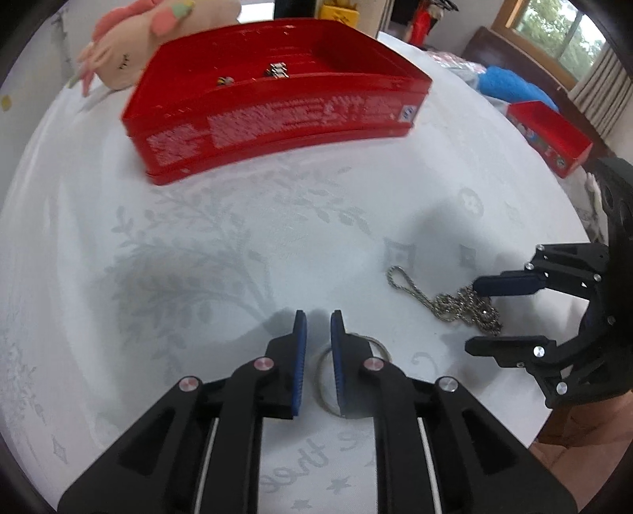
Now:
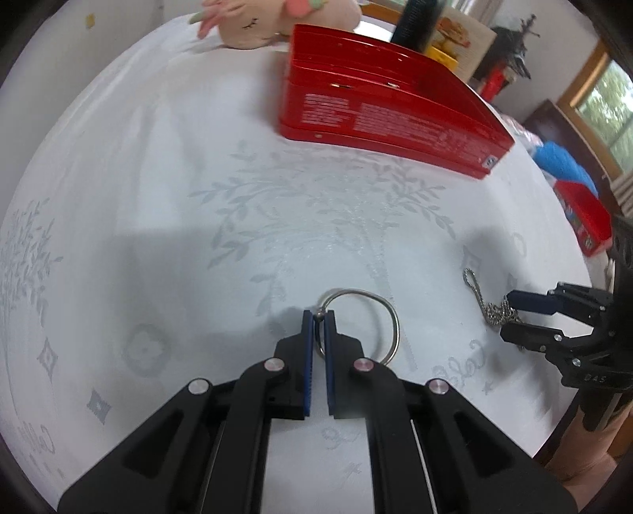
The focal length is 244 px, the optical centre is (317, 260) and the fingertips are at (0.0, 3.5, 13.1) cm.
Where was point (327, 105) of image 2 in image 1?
[174, 139]
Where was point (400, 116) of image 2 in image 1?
[260, 110]
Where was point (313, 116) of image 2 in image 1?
[167, 156]
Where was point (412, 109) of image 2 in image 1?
[276, 95]
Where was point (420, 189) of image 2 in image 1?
[315, 184]
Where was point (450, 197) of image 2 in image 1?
[359, 178]
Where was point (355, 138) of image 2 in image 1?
[223, 155]
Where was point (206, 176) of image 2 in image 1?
[99, 262]
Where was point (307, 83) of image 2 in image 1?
[142, 129]
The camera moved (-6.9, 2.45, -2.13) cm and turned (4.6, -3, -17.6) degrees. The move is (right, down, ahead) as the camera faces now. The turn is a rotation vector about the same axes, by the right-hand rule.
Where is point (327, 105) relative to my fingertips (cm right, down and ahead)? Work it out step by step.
In image 1: (174, 139)
Lens distortion: too large to triangulate
Depth ≈ 15.9 cm
Right of the camera ≈ 0.8 cm
Down from the camera ≈ -11.8 cm
Offset = (right, down, depth) - fingertips = (0.8, -11.8, 15.9) - (0.0, 3.5, 13.1) = (0.8, -15.3, 2.8) cm
Would the fingertips close on that exact spot? no
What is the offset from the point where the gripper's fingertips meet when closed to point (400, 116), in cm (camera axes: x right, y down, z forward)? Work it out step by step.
In image 1: (260, 110)
Lens distortion: too large to triangulate
Depth ≈ 16.7 cm
Right of the camera ≈ 6.8 cm
Down from the camera ≈ -11.9 cm
Offset = (right, down, depth) - fingertips = (6.8, -11.9, 16.7) - (0.0, 3.5, 13.1) = (6.8, -15.4, 3.6) cm
Would the fingertips close on that exact spot? no
